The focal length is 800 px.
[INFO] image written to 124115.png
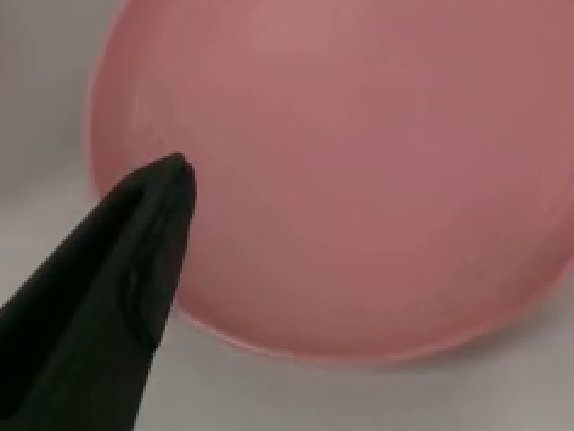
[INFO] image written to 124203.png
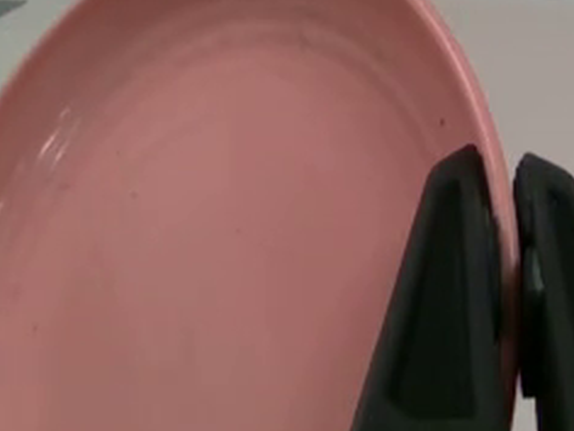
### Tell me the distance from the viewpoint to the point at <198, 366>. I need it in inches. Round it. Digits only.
6

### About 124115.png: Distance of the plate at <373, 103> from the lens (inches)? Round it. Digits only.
10

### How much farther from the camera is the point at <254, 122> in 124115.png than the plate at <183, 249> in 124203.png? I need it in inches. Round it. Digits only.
4

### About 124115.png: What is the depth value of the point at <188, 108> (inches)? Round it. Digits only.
11

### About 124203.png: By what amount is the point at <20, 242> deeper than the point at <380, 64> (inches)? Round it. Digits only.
2

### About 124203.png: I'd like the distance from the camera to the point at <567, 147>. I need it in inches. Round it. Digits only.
24

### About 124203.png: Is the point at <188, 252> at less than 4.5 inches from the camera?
no

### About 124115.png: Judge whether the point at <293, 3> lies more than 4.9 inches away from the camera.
yes

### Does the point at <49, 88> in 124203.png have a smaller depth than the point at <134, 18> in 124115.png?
yes

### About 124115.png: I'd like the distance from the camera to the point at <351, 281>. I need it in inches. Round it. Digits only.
9

